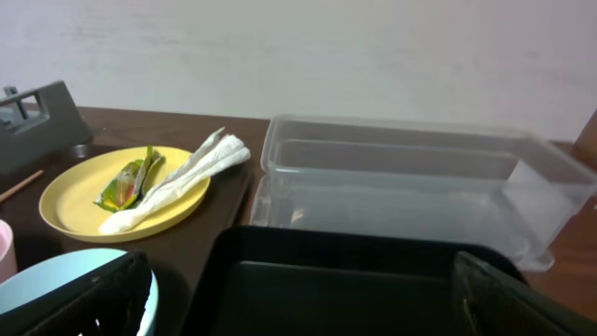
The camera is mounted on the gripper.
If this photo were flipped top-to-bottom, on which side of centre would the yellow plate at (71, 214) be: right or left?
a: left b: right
a: left
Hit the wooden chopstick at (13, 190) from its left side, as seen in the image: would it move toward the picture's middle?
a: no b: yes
b: yes
